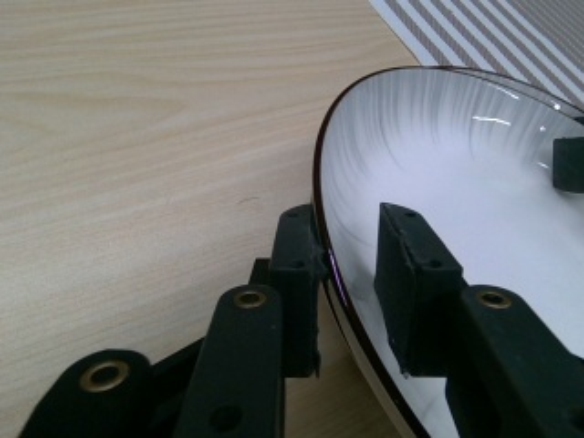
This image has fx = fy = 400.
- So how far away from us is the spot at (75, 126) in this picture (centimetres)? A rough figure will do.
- Maybe 17 cm.
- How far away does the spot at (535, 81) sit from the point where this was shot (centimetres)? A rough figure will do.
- The camera is 28 cm from the spot at (535, 81).
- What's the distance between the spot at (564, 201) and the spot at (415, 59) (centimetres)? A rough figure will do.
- Somewhere around 13 cm.
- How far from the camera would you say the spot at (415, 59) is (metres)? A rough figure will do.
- Roughly 0.25 m from the viewpoint.
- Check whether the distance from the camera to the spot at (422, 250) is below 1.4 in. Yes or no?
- No.
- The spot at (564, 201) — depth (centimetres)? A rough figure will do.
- Its depth is about 18 cm.
